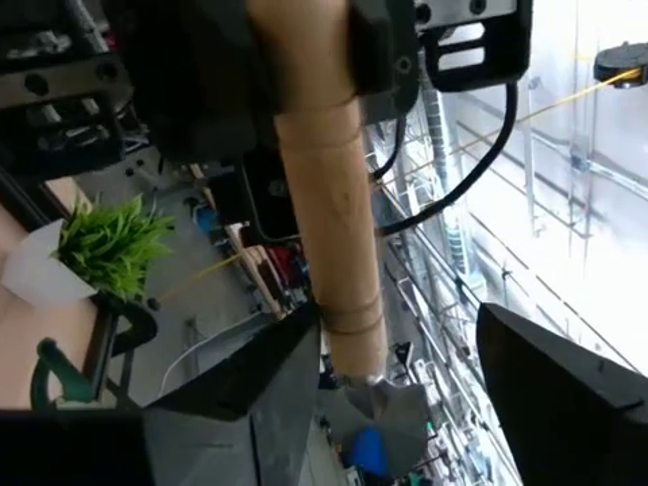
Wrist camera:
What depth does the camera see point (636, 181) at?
2.6 m

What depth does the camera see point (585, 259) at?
3.4 m

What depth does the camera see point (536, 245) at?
4.0 m

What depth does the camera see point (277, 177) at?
0.2 m

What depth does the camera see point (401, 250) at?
5.8 m

